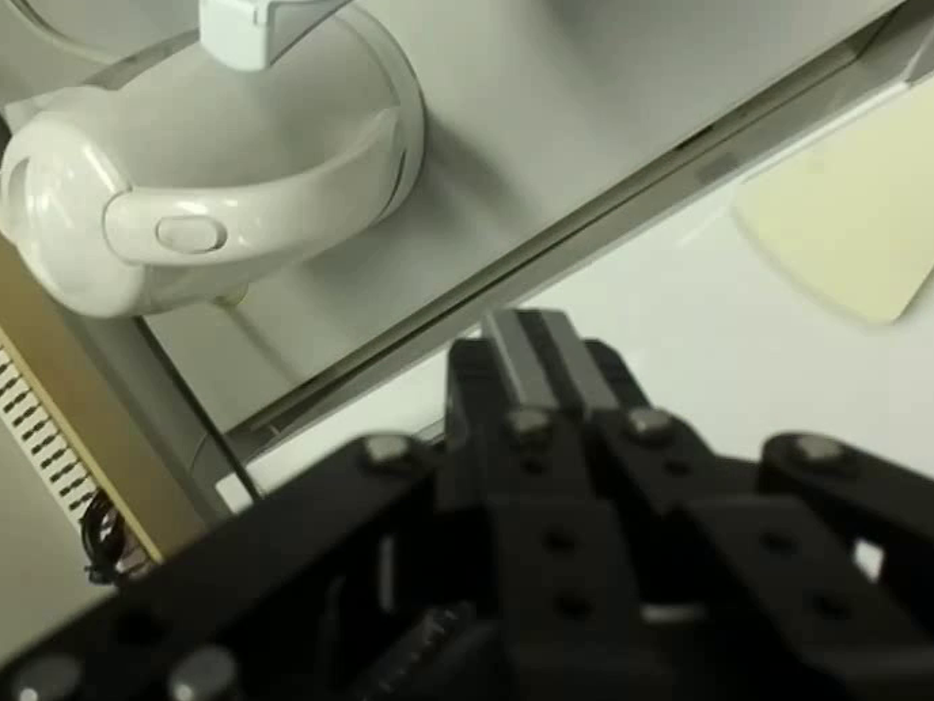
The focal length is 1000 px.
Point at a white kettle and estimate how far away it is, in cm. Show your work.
Location: (238, 177)
Edges: (171, 55), (249, 284)
Apparent size = √((249 − 171)² + (284 − 55)²) = 242 px
Real size ≈ 12.9 cm
Distance from the camera = focal length × real size / apparent size = 1000 × 12.9 / 242 = 53.3 cm
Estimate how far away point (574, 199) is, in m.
0.63
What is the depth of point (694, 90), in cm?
56.3
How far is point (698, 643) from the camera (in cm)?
9.4
